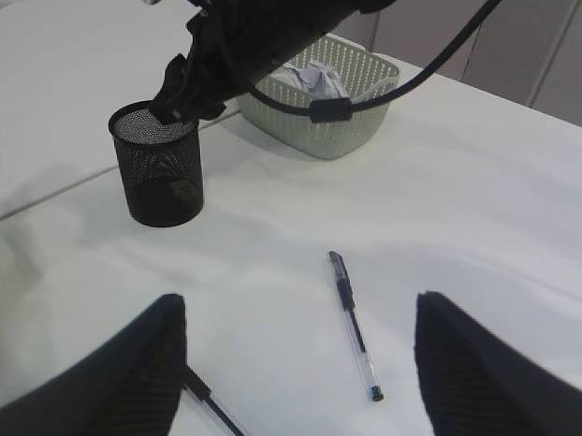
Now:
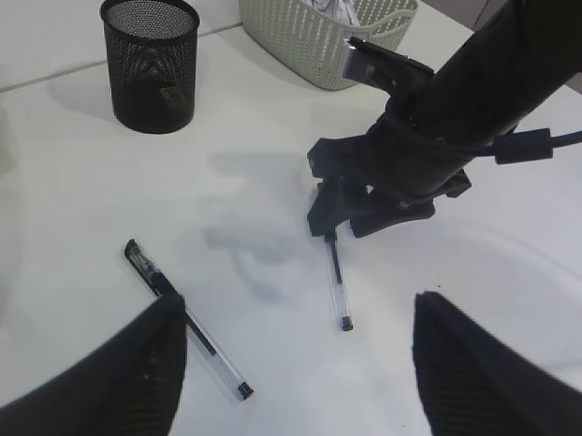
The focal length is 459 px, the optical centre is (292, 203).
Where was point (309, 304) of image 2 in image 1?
[335, 377]
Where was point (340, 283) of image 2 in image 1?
[364, 352]
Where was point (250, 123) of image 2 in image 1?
[257, 202]
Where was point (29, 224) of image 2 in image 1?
[57, 332]
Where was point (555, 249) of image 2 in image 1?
[579, 285]
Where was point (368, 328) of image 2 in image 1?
[398, 395]
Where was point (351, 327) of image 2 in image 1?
[381, 397]
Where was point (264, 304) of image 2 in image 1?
[290, 383]
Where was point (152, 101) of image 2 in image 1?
[163, 197]
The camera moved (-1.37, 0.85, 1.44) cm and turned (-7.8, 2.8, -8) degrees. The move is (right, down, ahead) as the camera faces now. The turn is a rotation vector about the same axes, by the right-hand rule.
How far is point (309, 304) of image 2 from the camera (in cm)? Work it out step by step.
Same point in image 1: (335, 377)
Lens distortion: small
With the camera's turn undone = (335, 377) rotated by (7.8, -2.8, 8) degrees = (292, 311)
Shift in x = 292 − 309 = -17 px
Pixels from centre = 292 − 292 = 0 px
Depth = (focal length × move right − pixels from centre × move ahead) ÷ shift = (459 × (-1.37) − 0 × 1.44) ÷ (-17) = (-628.83 − 0) ÷ (-17) = -628.83 ÷ (-17) = 37.0 cm
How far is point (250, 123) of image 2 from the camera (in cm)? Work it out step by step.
Same point in image 1: (257, 202)
Lens distortion: small
With the camera's turn undone = (257, 202) rotated by (7.8, -2.8, 8) degrees = (239, 133)
Shift in x = 239 − 250 = -11 px
Pixels from centre = 239 − 292 = -53 px
Depth = (focal length × move right − pixels from centre × move ahead) ÷ shift = (459 × (-1.37) − (-53) × 1.44) ÷ (-11) = (-628.83 − (-76.32)) ÷ (-11) = -552.51 ÷ (-11) = 50.2 cm
